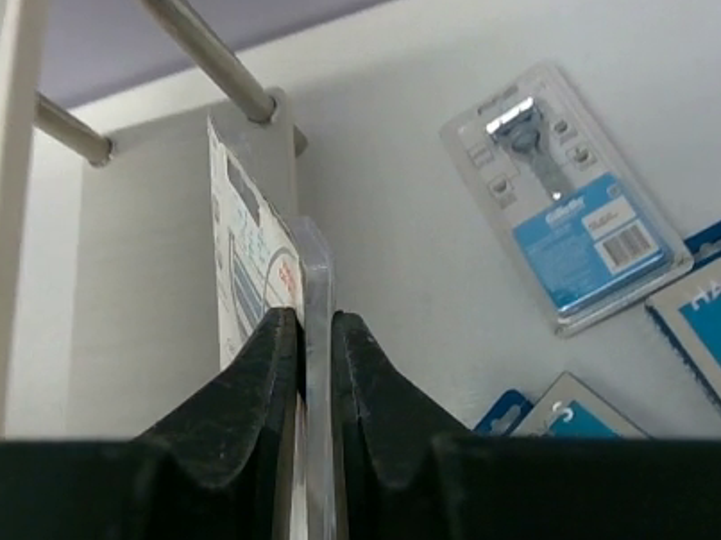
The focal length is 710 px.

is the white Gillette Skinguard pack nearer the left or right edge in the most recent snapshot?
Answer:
Right
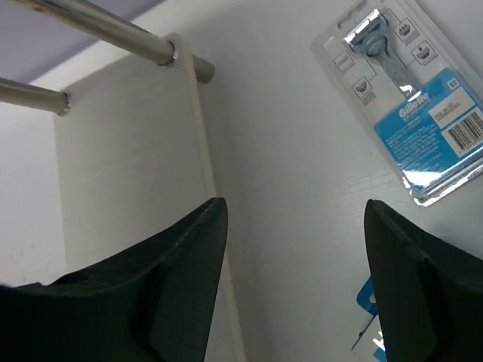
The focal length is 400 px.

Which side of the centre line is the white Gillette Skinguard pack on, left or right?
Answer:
Right
